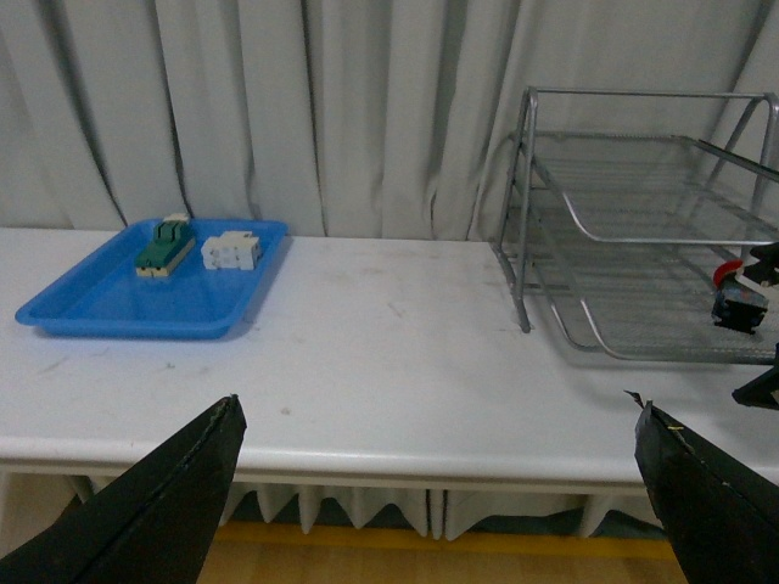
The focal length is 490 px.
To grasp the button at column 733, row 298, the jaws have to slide right.
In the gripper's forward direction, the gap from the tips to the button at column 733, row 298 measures 279 millimeters.
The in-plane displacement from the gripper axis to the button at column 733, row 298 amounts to 286 millimeters to the right and 136 millimeters down.
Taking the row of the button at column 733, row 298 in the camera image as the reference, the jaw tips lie below it.
